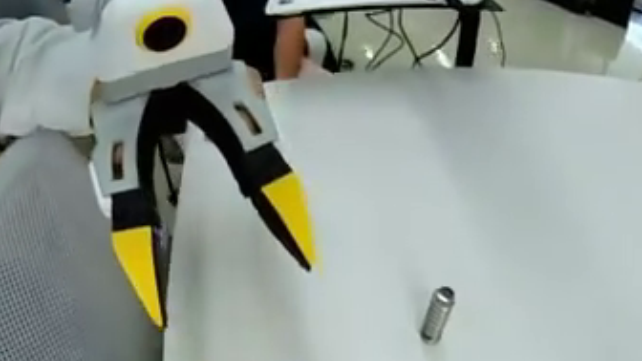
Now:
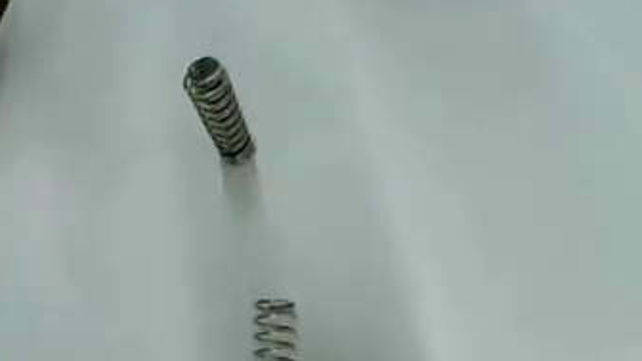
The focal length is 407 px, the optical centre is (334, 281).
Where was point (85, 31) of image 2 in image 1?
hidden
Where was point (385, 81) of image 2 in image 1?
[508, 296]
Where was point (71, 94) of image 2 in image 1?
[296, 276]
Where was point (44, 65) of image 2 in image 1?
[259, 244]
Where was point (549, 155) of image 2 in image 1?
[598, 335]
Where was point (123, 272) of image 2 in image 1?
out of view
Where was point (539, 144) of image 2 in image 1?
[592, 329]
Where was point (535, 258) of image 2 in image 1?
out of view
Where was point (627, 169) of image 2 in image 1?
out of view
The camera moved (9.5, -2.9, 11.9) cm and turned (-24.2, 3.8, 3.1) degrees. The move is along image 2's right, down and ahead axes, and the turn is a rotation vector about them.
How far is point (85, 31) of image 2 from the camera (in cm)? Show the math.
In image 1: hidden, so can't triangulate
Estimated depth ~ 19.1 cm
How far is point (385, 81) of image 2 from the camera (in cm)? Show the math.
In image 1: (508, 296)
Lens distortion: too large to triangulate
Estimated depth ~ 17.8 cm
